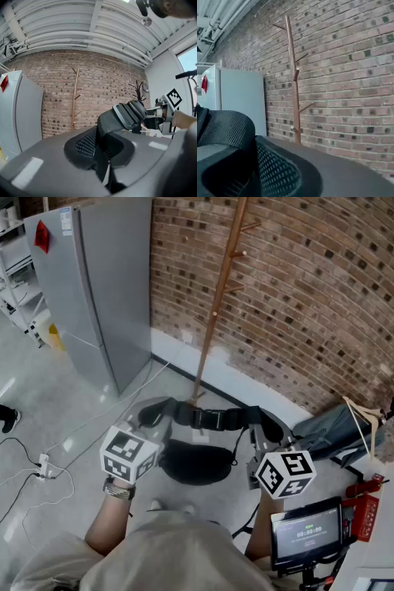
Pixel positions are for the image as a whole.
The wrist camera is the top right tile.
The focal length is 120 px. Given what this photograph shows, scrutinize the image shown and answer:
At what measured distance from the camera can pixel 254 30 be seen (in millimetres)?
1329

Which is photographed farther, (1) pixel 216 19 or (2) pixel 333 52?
(1) pixel 216 19

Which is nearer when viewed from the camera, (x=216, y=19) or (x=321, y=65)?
(x=321, y=65)

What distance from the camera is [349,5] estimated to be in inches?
26.89

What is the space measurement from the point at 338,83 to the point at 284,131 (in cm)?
68.1

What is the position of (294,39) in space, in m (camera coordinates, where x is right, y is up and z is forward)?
(0.011, 0.528, 0.996)

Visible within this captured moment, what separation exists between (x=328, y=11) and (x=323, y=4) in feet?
0.269

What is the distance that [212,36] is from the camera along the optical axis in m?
1.760

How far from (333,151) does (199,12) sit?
2.914m

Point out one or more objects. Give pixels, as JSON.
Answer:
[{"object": "strap", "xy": [202, 124]}]

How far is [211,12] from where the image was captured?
4.915ft

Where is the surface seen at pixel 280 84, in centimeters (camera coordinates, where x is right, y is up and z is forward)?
(-14.7, 13.5, 115.7)

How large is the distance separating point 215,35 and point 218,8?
0.813 m

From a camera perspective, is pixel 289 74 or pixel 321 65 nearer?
pixel 321 65

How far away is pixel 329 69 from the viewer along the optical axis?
860 millimetres

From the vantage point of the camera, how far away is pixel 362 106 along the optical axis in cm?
76.0

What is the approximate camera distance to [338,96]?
0.845 m

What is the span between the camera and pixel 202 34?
5.454 ft
